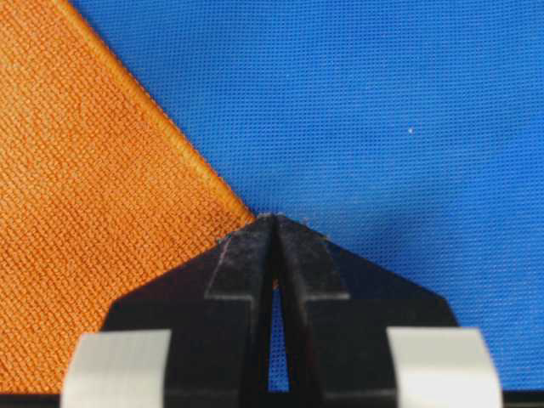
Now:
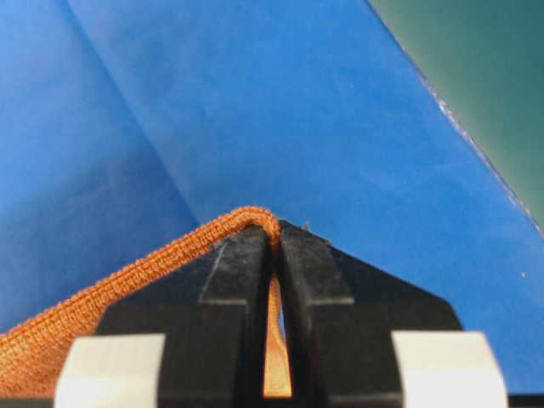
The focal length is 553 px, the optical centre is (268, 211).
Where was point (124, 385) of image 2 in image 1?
on the gripper
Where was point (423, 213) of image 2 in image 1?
out of view
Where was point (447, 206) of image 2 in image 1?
out of view
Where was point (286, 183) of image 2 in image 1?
out of view
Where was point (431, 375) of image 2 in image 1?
on the gripper
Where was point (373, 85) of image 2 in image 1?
out of view
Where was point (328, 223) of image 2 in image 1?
out of view
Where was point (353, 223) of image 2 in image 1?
out of view
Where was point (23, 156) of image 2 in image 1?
out of view
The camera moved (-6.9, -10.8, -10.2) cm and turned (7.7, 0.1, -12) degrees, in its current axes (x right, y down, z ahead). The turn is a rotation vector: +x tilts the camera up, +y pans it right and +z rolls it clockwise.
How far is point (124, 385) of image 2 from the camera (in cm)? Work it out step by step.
Match in image 1: it moves with the camera, so can't triangulate
Depth: about 7.6 cm
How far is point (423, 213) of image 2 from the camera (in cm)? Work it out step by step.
Match in image 1: out of view, so can't triangulate
Depth: about 32.4 cm
